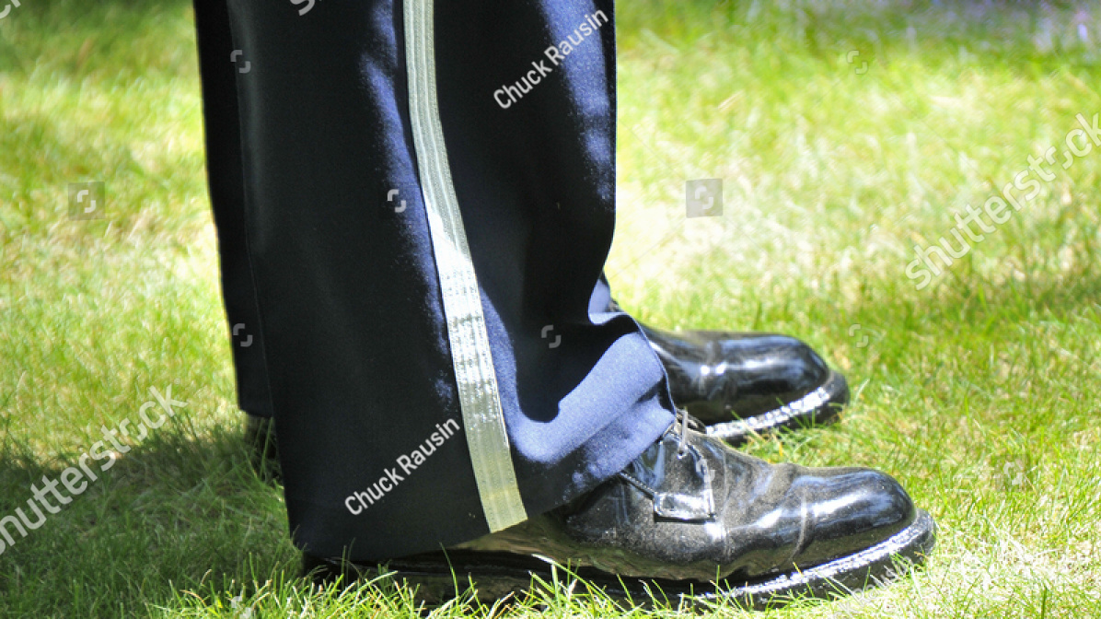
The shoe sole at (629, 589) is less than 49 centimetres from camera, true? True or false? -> False
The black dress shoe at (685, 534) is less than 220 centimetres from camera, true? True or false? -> True
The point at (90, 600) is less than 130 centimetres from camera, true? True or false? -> True
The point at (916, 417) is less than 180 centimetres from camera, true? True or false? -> True
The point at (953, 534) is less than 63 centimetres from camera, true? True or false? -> False
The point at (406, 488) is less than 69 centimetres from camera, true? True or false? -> False
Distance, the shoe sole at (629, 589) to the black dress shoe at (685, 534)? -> 4.3 centimetres
